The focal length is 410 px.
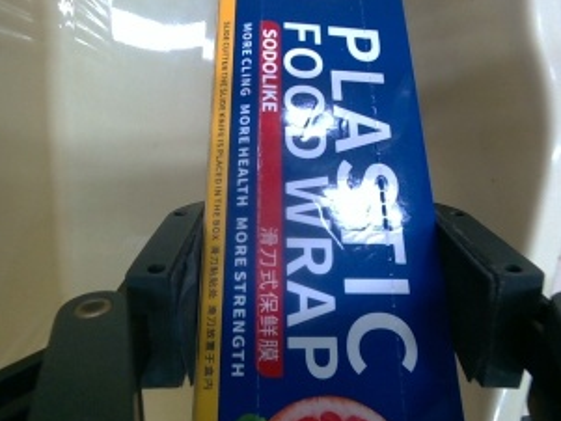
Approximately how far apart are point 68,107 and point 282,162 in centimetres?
15.3

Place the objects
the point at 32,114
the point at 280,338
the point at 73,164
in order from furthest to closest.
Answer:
the point at 73,164, the point at 32,114, the point at 280,338

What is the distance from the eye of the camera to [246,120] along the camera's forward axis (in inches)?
3.58

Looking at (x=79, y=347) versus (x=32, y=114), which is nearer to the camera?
(x=79, y=347)

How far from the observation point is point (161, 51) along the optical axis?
20.1 centimetres

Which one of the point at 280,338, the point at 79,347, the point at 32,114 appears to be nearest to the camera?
the point at 79,347

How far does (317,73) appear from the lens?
96 millimetres

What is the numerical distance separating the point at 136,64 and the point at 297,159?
14.7 cm

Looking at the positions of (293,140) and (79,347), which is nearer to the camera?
(79,347)

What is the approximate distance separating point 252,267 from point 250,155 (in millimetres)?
24

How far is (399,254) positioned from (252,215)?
0.032 meters

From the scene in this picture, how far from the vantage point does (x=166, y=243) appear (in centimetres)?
7.9

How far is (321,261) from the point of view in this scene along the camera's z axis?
0.278 feet

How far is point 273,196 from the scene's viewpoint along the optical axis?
0.087 meters

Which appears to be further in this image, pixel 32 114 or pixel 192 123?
pixel 192 123

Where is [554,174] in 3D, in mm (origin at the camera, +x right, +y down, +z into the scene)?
(61, -8, 90)

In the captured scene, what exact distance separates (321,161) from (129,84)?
0.149 meters

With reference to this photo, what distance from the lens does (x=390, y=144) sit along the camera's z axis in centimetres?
9.3

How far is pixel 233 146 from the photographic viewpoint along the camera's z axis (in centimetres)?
8.9

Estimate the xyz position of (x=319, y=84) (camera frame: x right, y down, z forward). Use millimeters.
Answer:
(9, -30, 95)

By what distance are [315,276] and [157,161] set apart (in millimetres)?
154

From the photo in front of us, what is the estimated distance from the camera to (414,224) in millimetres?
89

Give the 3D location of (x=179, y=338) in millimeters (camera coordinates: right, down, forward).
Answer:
(-18, 23, 73)
